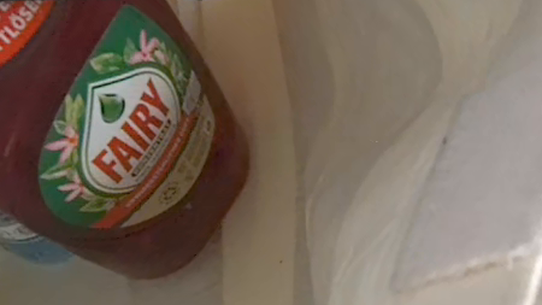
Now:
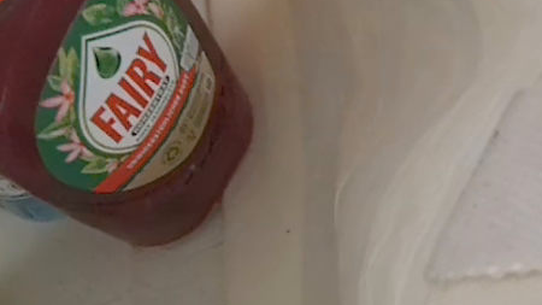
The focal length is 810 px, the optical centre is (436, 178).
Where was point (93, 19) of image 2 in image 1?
[100, 68]
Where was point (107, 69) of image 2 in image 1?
[111, 114]
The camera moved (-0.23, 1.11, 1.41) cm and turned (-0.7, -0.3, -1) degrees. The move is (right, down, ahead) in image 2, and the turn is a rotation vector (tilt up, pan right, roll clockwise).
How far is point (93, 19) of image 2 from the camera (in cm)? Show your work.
In image 1: (100, 68)
Lens distortion: small, but non-square pixels can throw off triangulation
Depth ~ 24.3 cm
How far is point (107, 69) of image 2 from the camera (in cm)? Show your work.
In image 1: (111, 114)
Lens distortion: small, but non-square pixels can throw off triangulation
Depth ~ 25.4 cm
